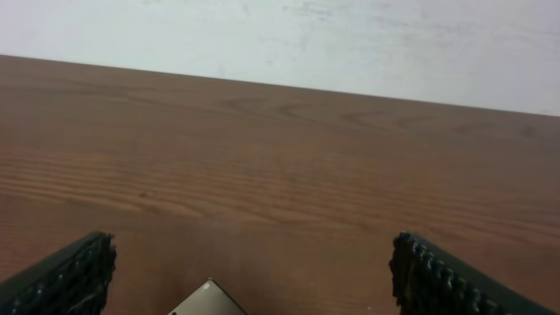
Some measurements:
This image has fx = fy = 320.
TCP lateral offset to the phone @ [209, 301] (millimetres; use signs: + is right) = -34
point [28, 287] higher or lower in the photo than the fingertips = lower
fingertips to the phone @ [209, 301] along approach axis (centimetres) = 8.9
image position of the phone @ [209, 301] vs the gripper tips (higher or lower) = lower
